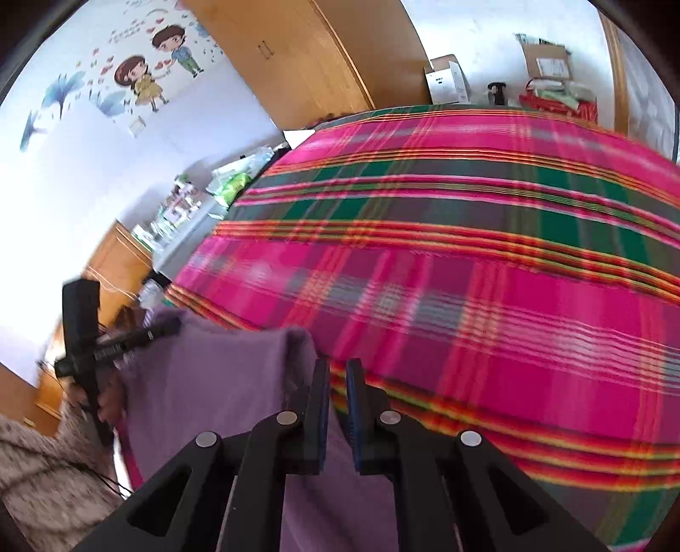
3D distance between the spot at 260,128 and the spot at 347,254 = 1.542 m
the spot at 260,128 range from camera = 1.301 m
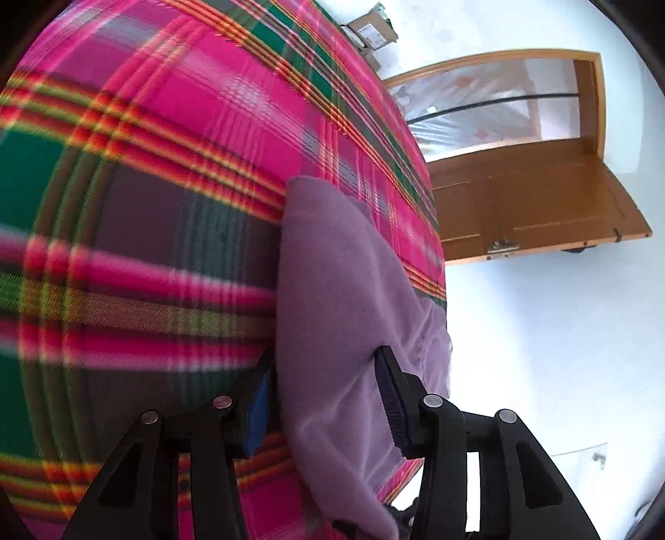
3D distance between the spot at 399,105 and the spot at 454,276 = 1.205 m
the spot at 319,403 range from camera = 0.112 m
